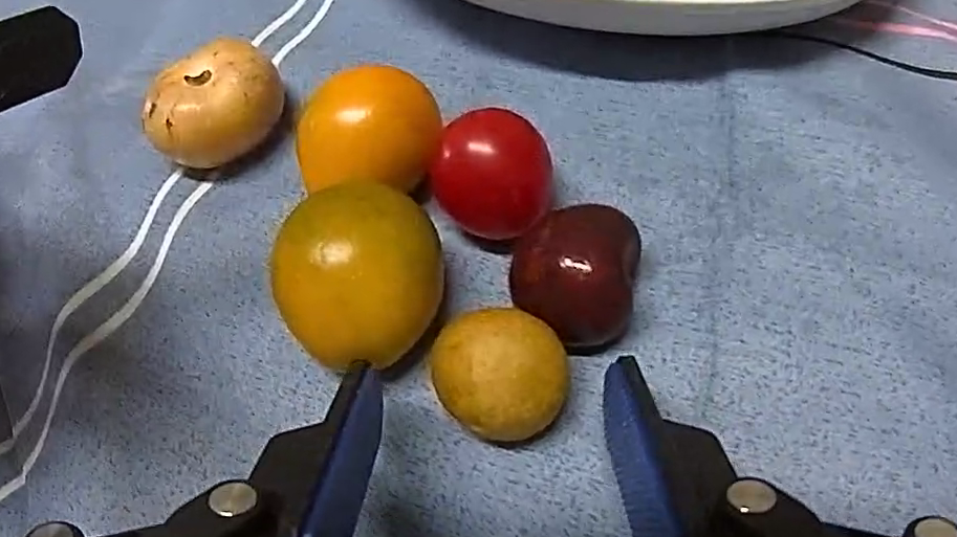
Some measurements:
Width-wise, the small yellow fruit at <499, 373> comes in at 1.1 inches.
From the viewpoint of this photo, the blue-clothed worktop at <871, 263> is 5.6 inches away.
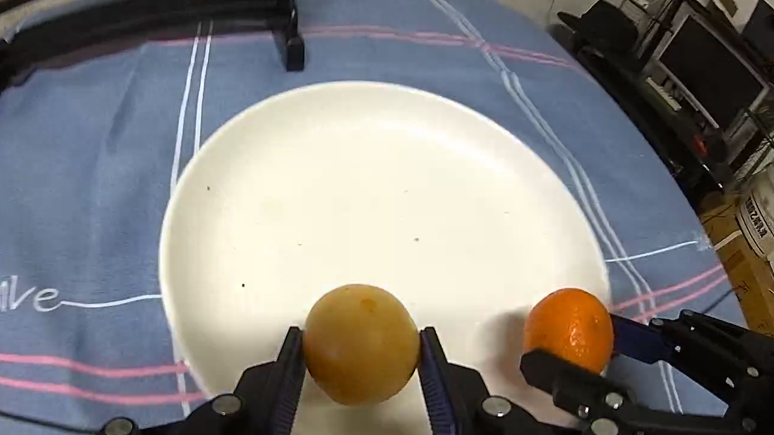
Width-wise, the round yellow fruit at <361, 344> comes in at 1.4 inches.
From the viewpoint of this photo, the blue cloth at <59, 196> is 7.2 inches away.
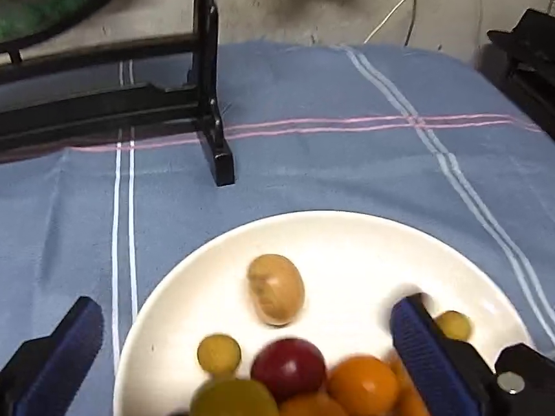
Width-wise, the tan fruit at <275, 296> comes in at 1.2 inches.
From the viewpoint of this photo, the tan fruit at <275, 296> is 8.6 inches away.
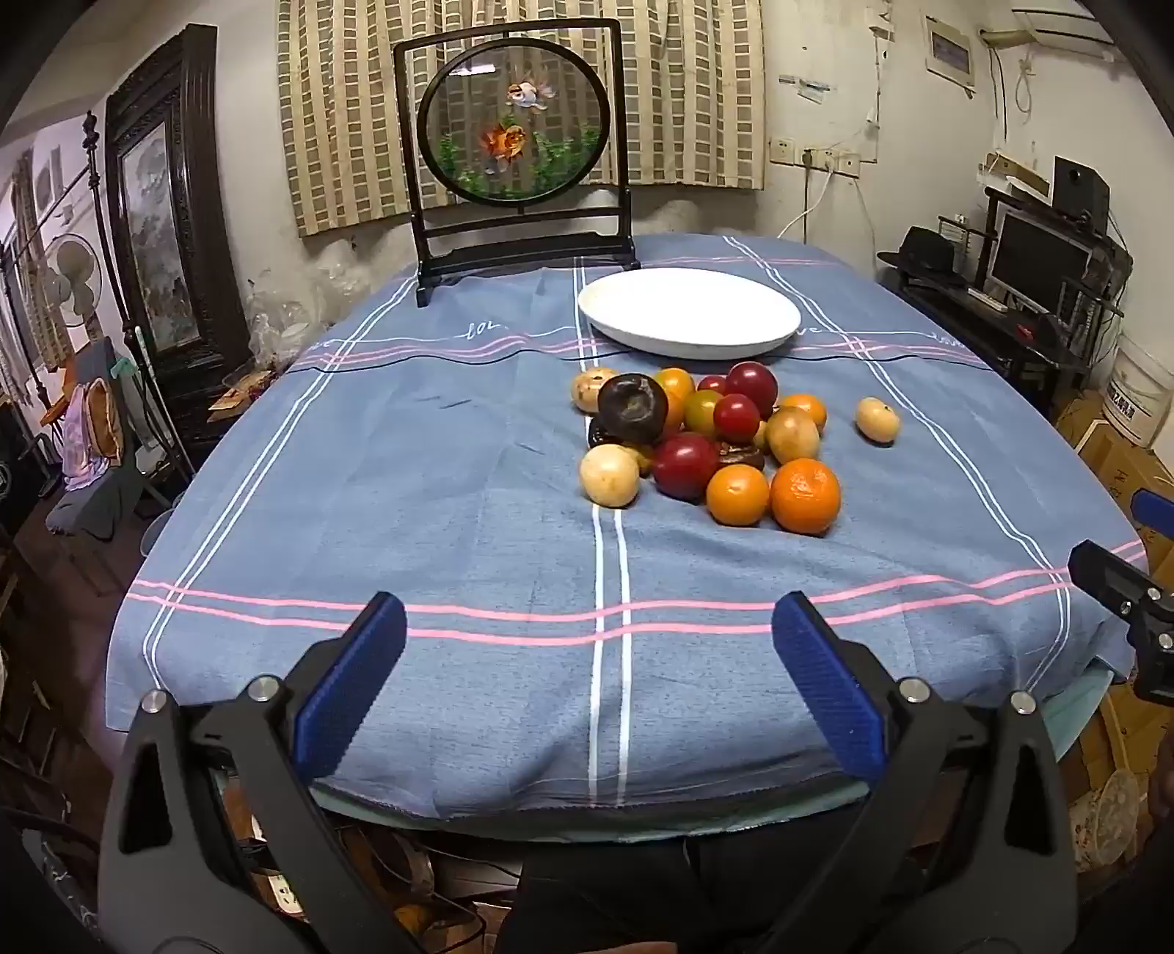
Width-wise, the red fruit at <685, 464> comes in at 1.5 inches.
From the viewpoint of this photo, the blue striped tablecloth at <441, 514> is 11.1 inches away.
